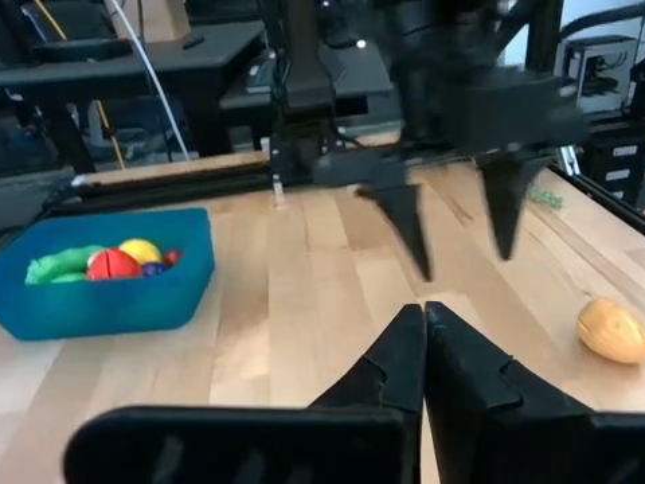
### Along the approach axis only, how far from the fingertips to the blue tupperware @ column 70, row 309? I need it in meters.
~0.239 meters

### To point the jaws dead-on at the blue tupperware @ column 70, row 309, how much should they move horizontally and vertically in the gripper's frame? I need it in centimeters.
left 28.5 centimeters, then down 12.6 centimeters

